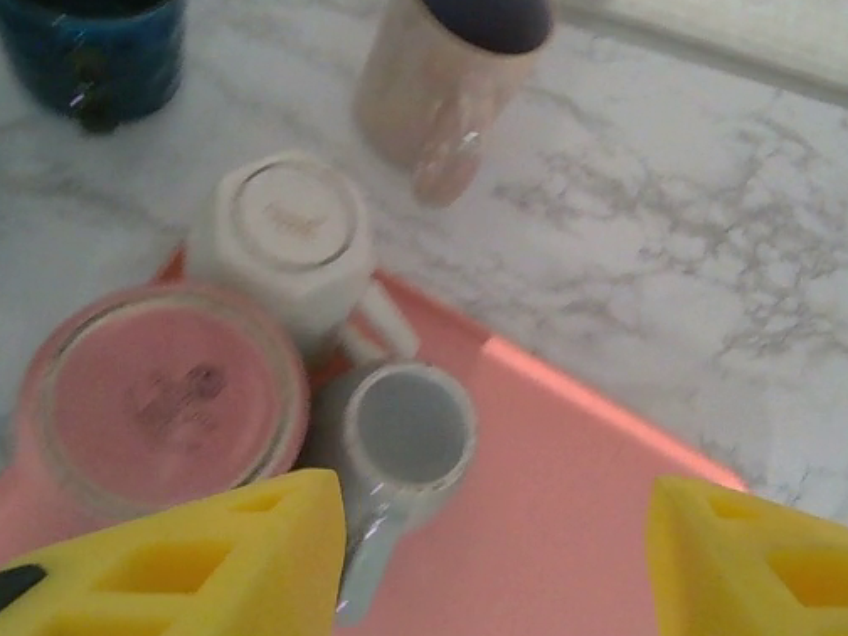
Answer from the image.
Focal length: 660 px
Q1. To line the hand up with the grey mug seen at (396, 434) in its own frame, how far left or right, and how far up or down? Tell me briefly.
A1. You'd move 1.5 in to the left and 3.7 in down.

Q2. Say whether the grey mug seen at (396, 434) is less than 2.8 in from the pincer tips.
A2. No.

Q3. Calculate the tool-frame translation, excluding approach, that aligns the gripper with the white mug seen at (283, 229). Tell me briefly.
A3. You'd move 3.3 in to the left and 1.1 in down.

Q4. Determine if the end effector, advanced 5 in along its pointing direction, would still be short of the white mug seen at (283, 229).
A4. Yes.

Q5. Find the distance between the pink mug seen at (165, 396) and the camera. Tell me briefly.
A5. Around 8.4 in.

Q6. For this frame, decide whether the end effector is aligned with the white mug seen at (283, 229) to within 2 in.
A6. No.

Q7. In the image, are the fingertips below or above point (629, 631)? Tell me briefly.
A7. The fingertips appear above point (629, 631) in the image.

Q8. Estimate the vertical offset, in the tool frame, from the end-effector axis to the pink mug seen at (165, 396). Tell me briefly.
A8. Go 2.3 in down.

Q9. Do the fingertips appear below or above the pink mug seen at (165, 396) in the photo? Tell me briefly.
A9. The fingertips appear below the pink mug seen at (165, 396) in the photo.

